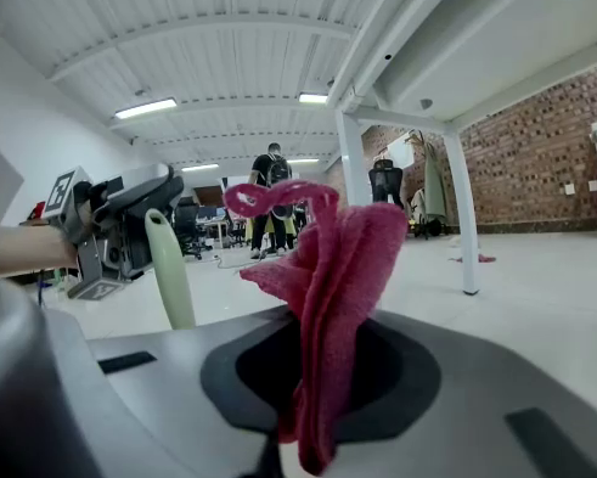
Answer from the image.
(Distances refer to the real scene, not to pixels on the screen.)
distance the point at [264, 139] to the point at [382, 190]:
3.92 metres
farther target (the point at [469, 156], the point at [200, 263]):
The point at [200, 263]
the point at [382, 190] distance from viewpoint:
2.27 metres
